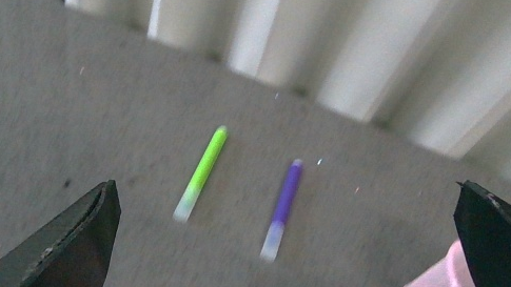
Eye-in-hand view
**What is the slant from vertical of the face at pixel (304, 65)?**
2°

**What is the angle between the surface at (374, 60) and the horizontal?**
87°

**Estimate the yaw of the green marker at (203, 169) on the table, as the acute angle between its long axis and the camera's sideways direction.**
74°

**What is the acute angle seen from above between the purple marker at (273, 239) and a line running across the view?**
73°

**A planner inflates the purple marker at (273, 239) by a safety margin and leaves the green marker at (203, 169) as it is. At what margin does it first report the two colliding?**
81 millimetres

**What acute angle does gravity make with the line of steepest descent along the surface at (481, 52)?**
1°

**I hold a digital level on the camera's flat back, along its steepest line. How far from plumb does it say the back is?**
44°

